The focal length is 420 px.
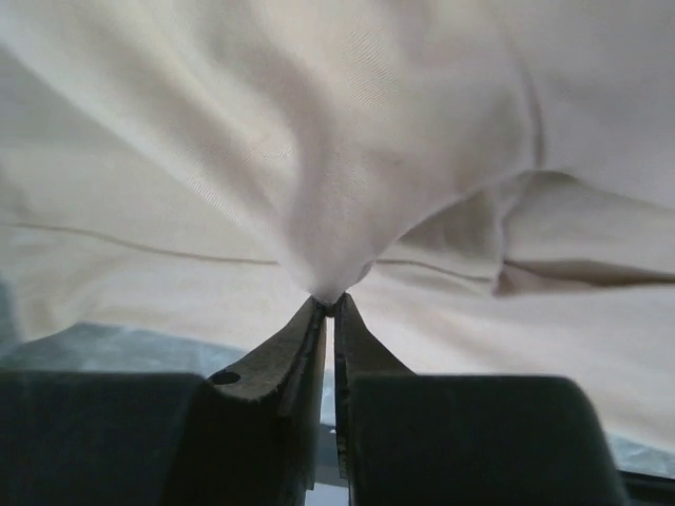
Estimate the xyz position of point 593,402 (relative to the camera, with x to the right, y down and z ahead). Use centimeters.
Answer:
(13.8, 8.5, 22.9)

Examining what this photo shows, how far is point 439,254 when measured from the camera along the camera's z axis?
0.161 m

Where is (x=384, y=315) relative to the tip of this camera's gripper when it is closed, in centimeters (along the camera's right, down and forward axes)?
(2.4, 1.4, 5.8)

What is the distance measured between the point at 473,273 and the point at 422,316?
0.053 m

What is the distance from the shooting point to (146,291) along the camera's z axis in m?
0.222

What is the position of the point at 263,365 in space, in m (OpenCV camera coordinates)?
(-0.017, 0.023, 0.083)

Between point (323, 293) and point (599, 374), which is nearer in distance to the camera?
point (323, 293)

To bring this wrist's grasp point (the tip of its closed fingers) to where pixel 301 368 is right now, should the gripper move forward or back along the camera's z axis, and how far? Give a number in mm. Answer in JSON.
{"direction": "back", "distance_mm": 68}

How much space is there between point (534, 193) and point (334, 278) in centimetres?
7.5

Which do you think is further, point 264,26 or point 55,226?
point 55,226

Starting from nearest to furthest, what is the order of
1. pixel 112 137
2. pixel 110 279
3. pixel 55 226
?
pixel 112 137 < pixel 55 226 < pixel 110 279

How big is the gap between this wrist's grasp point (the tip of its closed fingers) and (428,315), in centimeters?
7.2

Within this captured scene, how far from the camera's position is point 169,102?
0.134m

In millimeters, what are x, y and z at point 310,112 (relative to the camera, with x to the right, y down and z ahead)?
(-11, -44, 132)

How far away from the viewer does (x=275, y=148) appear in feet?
0.468

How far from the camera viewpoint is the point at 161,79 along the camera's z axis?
132 mm

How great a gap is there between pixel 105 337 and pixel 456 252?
0.249 m

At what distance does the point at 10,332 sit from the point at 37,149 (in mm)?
201

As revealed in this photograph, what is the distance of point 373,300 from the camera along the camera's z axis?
0.199m

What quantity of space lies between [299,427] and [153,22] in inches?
4.81

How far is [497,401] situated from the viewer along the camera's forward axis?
0.032 meters

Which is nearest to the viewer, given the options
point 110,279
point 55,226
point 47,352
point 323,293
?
point 323,293

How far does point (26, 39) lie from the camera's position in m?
0.125

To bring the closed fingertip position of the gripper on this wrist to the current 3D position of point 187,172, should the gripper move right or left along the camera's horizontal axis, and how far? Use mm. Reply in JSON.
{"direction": "left", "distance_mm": 52}

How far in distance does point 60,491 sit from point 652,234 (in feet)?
0.589

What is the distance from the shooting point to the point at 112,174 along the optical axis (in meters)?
0.172
